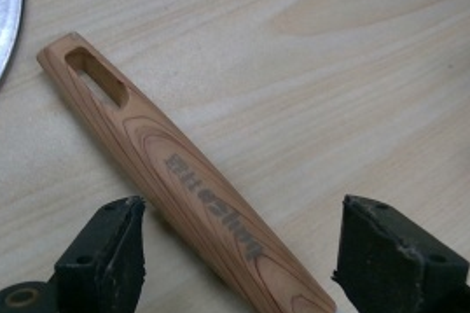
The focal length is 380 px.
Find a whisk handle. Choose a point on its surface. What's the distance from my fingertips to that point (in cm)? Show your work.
Where the fingertips would meet: at (243, 221), depth ~ 11.4 cm
Whisk handle: at (205, 210), depth ~ 11.7 cm
Ahead = object depth - fingertip depth = 11.7 - 11.4 = 0.3 cm
Right of the fingertips ~ -1.2 cm
Down from the fingertips ~ -0.3 cm
Total distance = sqrt(ahead**2 + right**2 + down**2) = sqrt(0.3**2 + (-1.2)**2 + (-0.3)**2) = 1.3 cm
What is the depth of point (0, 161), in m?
0.12
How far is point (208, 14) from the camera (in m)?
0.14
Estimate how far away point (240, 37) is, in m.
0.15
